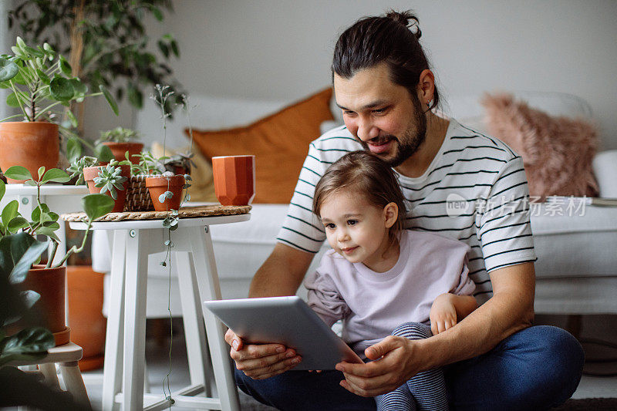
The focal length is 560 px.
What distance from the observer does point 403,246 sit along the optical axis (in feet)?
3.88

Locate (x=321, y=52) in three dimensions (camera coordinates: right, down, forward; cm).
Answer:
(6, -75, 276)

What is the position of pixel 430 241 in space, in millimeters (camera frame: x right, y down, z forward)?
(254, 75, 1169)

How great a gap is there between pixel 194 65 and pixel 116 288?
1861 millimetres

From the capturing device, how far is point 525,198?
3.78 ft

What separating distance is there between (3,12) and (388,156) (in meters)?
1.53

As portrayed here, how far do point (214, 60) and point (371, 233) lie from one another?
195 cm

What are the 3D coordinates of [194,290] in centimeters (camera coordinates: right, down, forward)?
(-28, 21, 138)

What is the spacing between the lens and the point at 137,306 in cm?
107

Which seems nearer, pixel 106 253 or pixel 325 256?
pixel 325 256

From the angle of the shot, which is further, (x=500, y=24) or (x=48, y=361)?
(x=500, y=24)

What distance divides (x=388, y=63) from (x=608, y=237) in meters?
1.00

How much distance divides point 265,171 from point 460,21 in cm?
124

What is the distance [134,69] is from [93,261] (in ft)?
4.02

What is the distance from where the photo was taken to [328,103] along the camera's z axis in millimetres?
2395

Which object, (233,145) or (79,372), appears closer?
(79,372)

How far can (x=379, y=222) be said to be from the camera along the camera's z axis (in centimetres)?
113

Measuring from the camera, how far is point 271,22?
2.76 metres

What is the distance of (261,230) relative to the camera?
1754 mm

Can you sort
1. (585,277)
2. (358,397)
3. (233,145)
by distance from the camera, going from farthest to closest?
(233,145) → (585,277) → (358,397)

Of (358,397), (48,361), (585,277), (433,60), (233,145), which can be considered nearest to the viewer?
(48,361)

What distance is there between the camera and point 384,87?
1110mm

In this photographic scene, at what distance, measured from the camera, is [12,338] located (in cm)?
71
